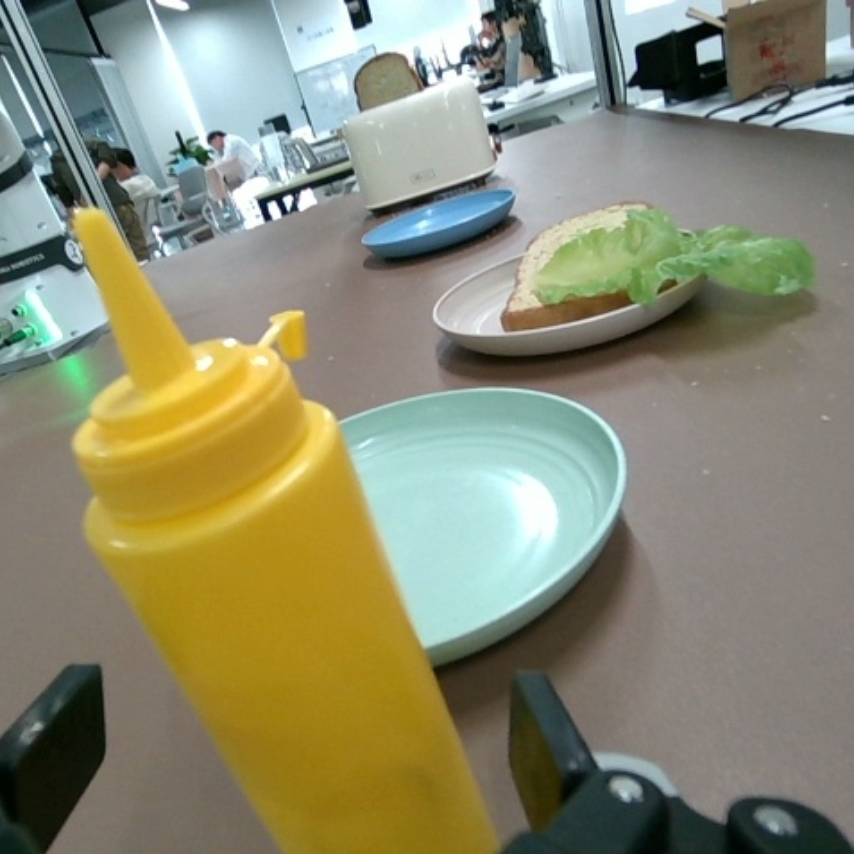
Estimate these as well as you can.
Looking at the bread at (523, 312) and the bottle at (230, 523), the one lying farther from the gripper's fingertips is the bread.
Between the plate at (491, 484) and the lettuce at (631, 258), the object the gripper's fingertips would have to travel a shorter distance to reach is the plate.
